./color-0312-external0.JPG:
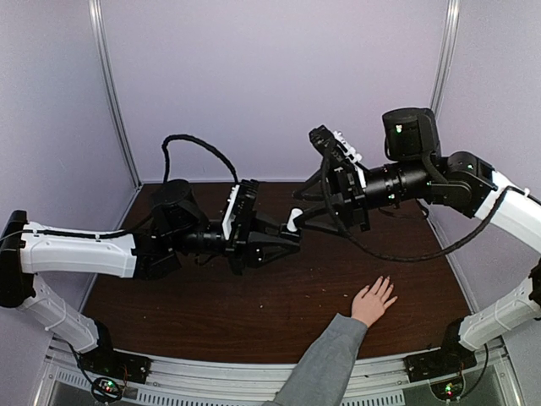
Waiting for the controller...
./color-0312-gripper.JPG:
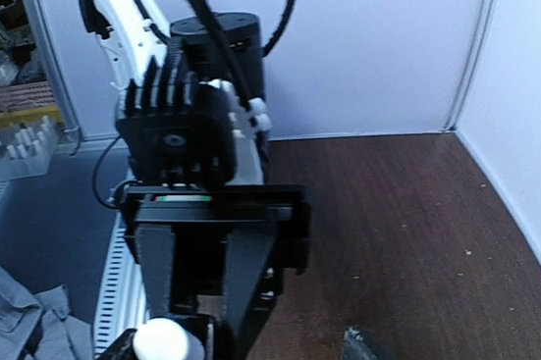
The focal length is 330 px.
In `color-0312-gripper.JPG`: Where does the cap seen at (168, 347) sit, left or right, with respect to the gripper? left
